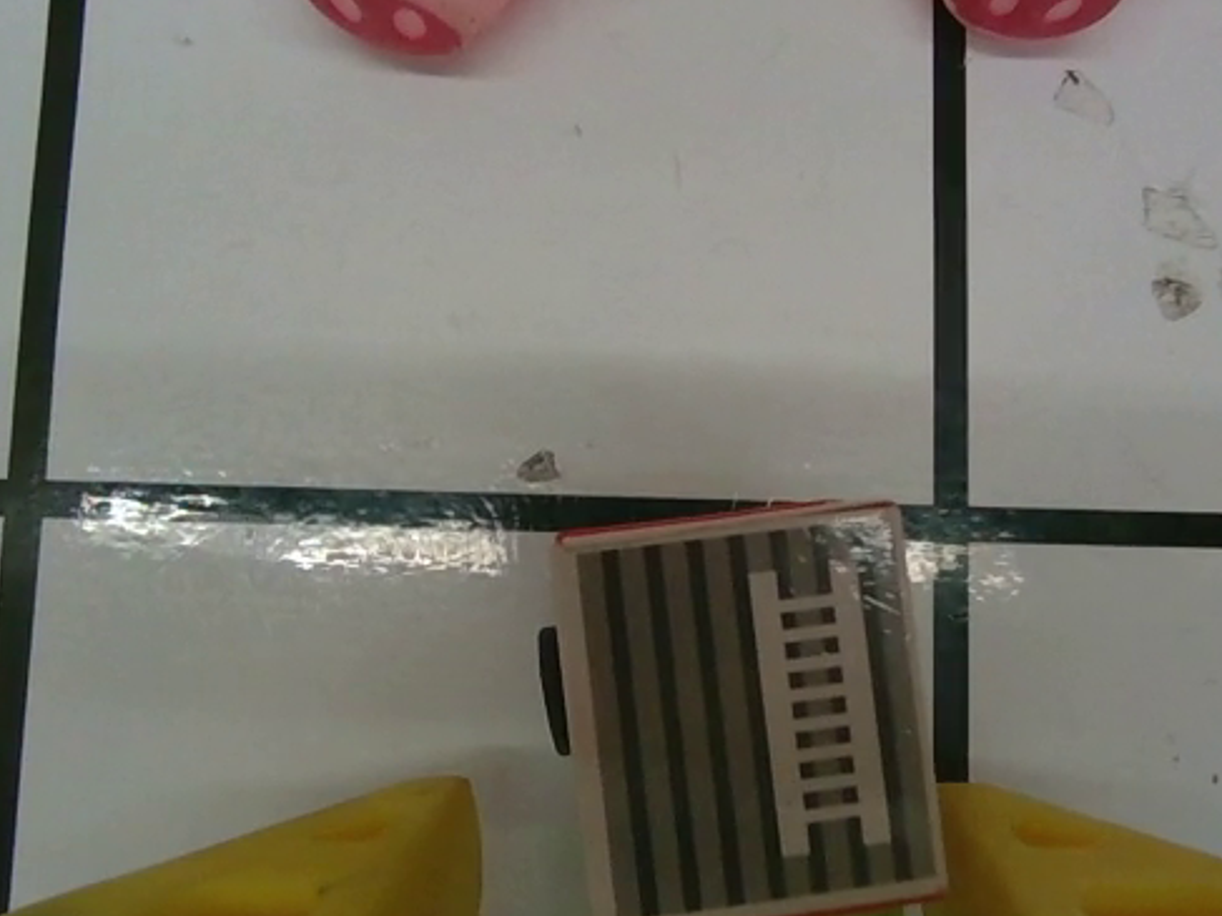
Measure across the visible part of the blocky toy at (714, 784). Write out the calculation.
Physical span ≈ 2.5 cm
Edges: (580, 802), (928, 756)
Span in the image = √((928 - 580)² + (802 - 756)²) = 351 px
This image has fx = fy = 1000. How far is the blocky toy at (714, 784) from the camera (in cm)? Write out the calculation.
Distance from the camera = focal length × physical span / span in the image = 1000 × 2.5 / 351 = 7.1 cm
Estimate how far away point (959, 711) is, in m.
0.108
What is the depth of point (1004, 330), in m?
0.113
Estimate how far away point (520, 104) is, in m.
0.112
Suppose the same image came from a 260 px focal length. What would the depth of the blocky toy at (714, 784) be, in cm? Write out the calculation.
Distance from the camera = focal length × physical span / span in the image = 260 × 2.5 / 351 = 1.9 cm
